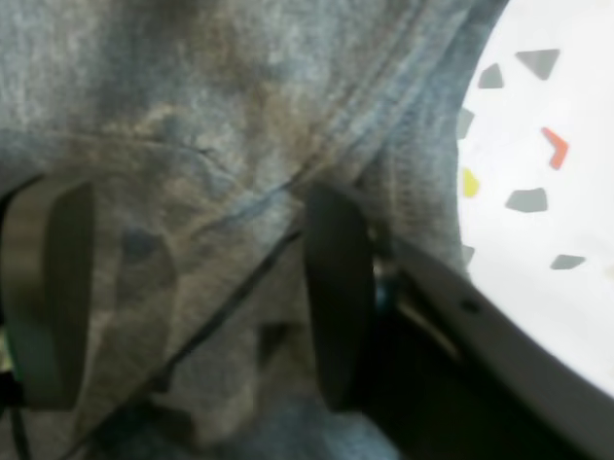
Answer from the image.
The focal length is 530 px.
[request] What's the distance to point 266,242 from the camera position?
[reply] It's roughly 14.6 centimeters from the lens.
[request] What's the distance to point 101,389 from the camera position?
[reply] It's roughly 14.3 centimeters from the lens.
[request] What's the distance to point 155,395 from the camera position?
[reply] It's roughly 14.9 centimeters from the lens.
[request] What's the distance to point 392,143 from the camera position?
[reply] It's roughly 15.3 centimeters from the lens.
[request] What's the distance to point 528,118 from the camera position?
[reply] It's roughly 16.3 centimeters from the lens.
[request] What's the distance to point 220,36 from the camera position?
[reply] It's roughly 14.3 centimeters from the lens.
